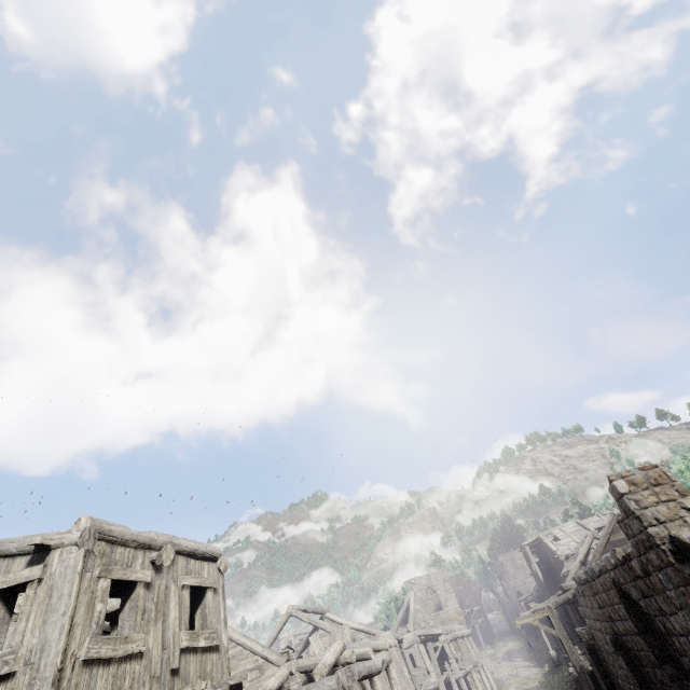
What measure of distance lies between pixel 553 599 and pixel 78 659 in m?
31.9

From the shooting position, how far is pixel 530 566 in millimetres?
43844

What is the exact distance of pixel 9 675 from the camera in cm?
555

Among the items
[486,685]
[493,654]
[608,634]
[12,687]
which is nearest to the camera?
[12,687]

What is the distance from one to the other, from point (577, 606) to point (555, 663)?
1671 cm

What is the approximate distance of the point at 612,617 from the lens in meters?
12.6

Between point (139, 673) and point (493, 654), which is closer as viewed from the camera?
point (139, 673)

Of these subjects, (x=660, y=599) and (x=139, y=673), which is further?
(x=660, y=599)

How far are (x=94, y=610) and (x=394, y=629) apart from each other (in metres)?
35.0

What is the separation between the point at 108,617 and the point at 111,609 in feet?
1.12

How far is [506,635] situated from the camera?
5969cm

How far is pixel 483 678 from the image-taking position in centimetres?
3219

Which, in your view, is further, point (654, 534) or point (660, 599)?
point (660, 599)

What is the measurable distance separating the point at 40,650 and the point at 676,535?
12.1 m

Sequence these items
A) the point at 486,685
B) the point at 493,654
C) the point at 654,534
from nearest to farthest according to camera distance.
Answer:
the point at 654,534
the point at 486,685
the point at 493,654

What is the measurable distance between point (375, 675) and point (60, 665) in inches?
536

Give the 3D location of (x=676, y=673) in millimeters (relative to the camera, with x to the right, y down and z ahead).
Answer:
(9767, 9672, 10164)

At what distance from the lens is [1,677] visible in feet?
18.3

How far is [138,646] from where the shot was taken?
679cm

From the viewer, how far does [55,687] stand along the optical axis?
17.6 feet

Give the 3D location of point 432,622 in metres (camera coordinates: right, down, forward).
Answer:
(8.93, 28.21, 35.06)

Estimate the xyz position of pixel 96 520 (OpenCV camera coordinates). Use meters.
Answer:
(-5.15, 3.63, 7.16)

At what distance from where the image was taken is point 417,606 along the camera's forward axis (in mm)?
33719
